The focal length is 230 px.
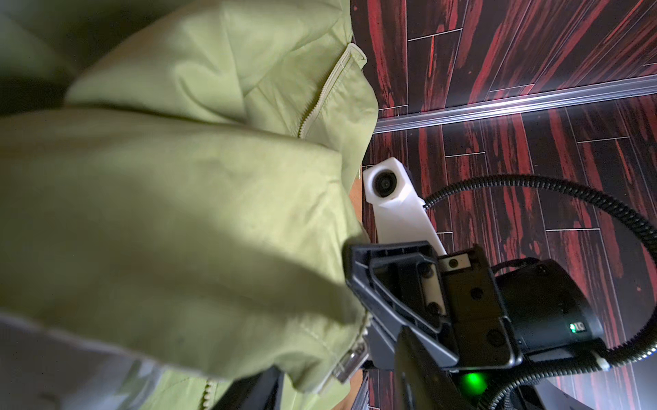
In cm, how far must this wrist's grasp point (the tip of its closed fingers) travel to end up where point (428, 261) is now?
7.5

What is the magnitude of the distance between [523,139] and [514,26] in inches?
12.33

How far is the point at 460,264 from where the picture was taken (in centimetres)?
15.3

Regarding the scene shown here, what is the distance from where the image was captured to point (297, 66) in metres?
0.239

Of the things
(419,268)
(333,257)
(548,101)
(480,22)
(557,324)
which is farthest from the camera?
(548,101)

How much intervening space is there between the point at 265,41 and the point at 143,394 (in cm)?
13.9

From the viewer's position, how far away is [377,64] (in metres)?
0.577

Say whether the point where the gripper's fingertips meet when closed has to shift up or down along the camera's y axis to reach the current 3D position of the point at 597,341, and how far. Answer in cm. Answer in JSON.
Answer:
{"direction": "down", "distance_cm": 3.7}

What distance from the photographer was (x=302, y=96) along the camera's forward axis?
23.7 cm

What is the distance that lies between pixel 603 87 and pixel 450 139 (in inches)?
15.36

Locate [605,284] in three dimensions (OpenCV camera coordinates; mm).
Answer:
(641, 168, 553)

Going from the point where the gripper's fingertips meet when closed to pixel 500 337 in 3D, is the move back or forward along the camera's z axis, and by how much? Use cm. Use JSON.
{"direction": "forward", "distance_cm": 2.3}

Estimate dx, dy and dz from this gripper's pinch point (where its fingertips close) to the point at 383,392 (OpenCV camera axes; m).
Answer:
(0.124, 0.428, 0.548)

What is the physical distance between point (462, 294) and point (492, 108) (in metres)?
0.768

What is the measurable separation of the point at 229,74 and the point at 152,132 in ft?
0.130

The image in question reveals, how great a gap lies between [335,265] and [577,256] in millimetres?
779

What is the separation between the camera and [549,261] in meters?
0.180

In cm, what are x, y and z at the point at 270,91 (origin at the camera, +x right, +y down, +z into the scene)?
(-5.5, -8.8, 18.3)

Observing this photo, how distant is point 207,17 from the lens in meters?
0.082

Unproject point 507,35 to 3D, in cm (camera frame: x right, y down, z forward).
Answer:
(36.3, -35.1, 49.6)

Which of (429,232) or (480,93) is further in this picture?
(480,93)

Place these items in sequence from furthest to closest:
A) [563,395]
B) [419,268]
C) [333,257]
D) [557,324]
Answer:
[563,395] > [557,324] > [419,268] > [333,257]

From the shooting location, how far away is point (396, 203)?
185 millimetres

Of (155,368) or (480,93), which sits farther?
(480,93)

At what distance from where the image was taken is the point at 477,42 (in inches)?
20.22

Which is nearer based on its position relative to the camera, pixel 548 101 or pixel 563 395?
pixel 563 395

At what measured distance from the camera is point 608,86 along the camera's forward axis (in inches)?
24.38
